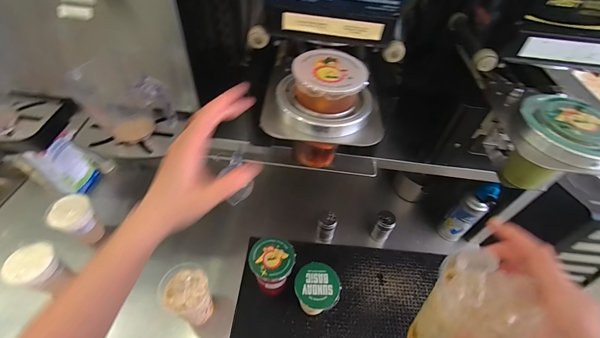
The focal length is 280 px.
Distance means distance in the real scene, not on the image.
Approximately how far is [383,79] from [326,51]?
44.6 cm

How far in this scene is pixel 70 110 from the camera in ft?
1.812

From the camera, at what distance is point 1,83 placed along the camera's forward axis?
0.523 m

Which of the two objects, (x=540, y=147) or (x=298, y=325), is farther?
(x=298, y=325)

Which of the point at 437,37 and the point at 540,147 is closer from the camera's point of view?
the point at 540,147

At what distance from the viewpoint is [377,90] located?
0.791 metres

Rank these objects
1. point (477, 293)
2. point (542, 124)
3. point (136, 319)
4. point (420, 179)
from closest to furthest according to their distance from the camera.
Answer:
point (477, 293), point (542, 124), point (420, 179), point (136, 319)

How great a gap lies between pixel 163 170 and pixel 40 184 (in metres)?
0.845

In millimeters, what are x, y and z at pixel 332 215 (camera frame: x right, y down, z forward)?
(87, 125, 744)

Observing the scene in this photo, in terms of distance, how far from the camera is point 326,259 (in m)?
0.794

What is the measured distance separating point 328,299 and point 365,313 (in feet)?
0.554

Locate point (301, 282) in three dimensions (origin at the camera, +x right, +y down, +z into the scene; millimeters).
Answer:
(4, 238, 586)

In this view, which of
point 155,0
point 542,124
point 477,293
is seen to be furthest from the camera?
point 155,0

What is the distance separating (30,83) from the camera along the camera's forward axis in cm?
55.6

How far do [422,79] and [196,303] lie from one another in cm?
72.6

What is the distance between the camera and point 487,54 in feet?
1.353

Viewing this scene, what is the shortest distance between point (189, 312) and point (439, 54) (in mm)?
776

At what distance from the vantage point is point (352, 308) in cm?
68.0

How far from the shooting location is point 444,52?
64.7cm

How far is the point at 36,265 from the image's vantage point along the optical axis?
567mm

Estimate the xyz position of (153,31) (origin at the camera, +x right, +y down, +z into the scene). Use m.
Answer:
(-0.239, -0.225, 0.457)

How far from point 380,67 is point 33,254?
36.11 inches

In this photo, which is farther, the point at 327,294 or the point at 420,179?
the point at 420,179
